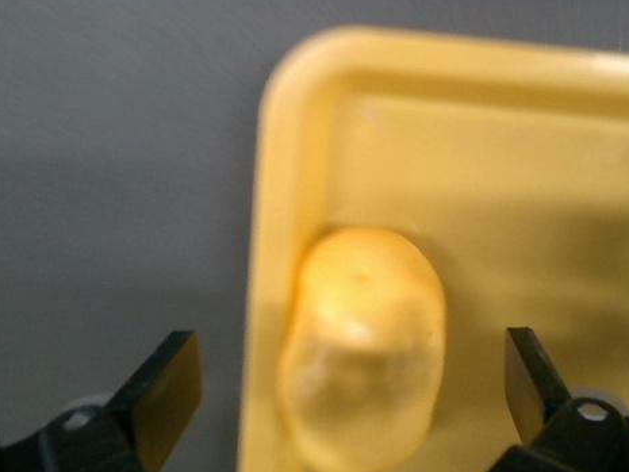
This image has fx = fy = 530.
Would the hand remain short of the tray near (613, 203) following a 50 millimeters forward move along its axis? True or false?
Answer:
True
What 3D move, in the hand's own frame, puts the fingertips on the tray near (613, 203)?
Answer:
You'd move 10.9 centimeters to the right, 4.0 centimeters up and 6.7 centimeters forward.
